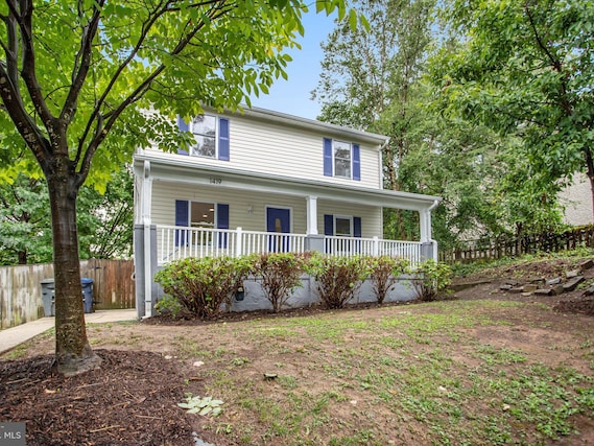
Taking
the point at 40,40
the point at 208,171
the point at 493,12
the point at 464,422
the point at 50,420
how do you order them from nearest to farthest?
the point at 50,420 → the point at 464,422 → the point at 40,40 → the point at 493,12 → the point at 208,171

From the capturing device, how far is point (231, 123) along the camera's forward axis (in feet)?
38.2

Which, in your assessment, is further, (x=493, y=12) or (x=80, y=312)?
(x=493, y=12)

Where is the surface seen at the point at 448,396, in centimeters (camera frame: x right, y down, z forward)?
(144, 166, 341)

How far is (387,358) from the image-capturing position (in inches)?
159

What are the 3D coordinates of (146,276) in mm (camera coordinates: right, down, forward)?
(-3178, 1125, 7349)

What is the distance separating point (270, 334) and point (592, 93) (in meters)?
6.34

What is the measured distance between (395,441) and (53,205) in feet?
11.4

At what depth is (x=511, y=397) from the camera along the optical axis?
3533 millimetres

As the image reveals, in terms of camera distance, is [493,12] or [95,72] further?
[493,12]

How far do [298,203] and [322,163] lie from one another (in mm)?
1847

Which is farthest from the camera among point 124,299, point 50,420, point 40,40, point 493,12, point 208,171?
point 124,299

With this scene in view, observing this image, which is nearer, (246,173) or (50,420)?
(50,420)

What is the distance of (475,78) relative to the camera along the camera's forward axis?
24.3 feet

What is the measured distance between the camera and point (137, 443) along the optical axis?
7.26 ft

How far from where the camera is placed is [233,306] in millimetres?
7763

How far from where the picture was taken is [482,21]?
6690 millimetres

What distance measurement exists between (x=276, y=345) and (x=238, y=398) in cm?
138

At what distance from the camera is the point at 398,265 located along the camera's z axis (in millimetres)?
9157

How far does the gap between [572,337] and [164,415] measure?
18.0 ft

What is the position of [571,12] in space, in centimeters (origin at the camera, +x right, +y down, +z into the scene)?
(432, -332, 568)

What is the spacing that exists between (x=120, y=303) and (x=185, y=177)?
5.57 meters

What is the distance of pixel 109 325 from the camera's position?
6.01 meters
